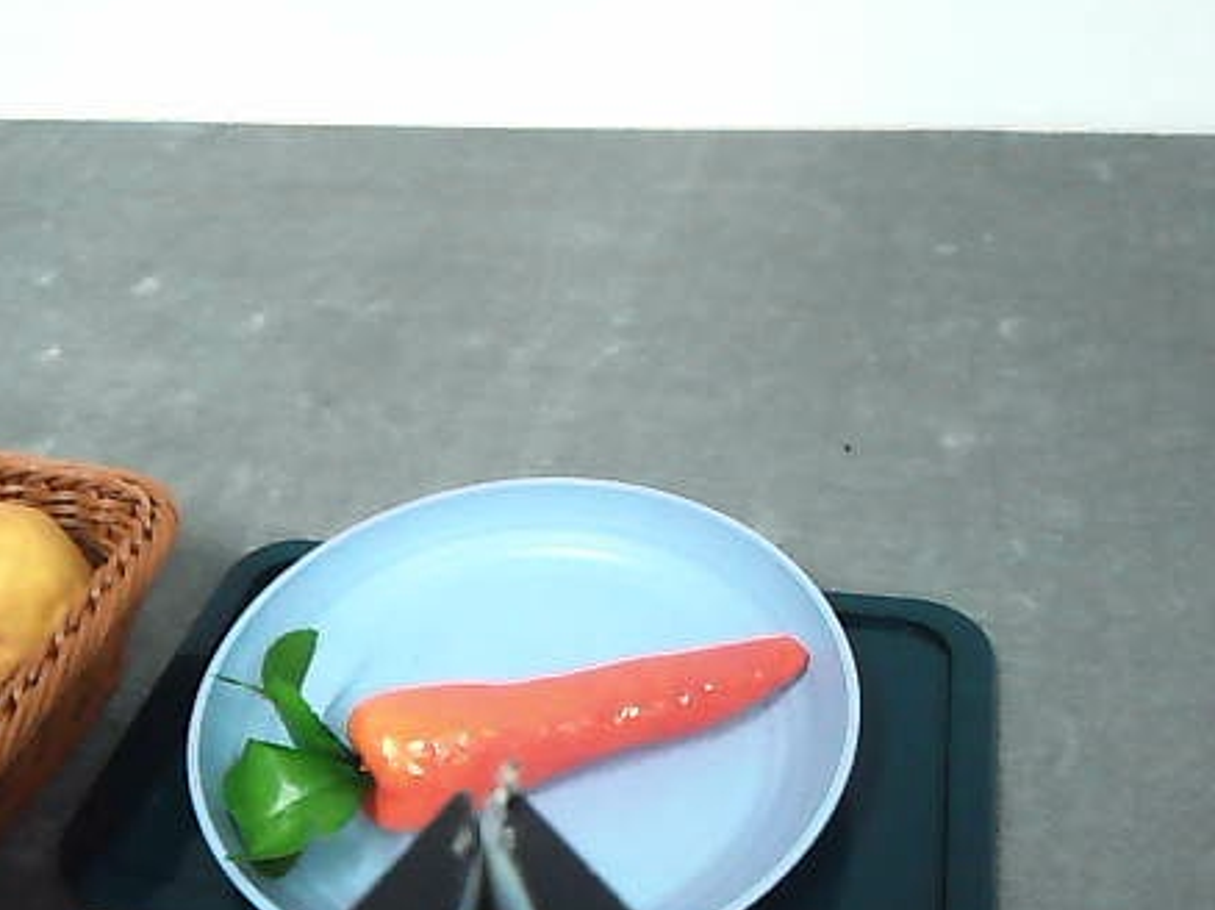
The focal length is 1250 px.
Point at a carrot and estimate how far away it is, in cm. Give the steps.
Position in the image: (428, 742)
Edge pixels: (365, 769), (806, 658)
Apparent span = sqrt((806 - 365)^2 + (769 - 658)^2) = 455 px
Real span ≈ 13.7 cm
Distance from the camera = focal length * real span / apparent span = 1250 * 13.7 / 455 = 37.6 cm
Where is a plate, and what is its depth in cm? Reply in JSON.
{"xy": [528, 575], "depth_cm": 43.6}
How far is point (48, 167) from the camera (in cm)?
79.5
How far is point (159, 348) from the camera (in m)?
0.610
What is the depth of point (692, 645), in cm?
40.3
